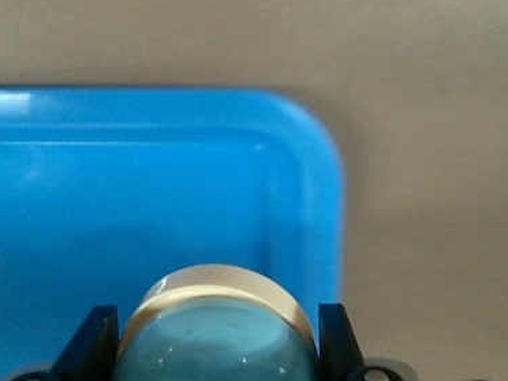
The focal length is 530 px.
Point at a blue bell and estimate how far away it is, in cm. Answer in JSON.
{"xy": [215, 372], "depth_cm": 12.7}
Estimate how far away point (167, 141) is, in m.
0.220
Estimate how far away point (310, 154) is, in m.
0.192
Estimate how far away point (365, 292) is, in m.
0.235
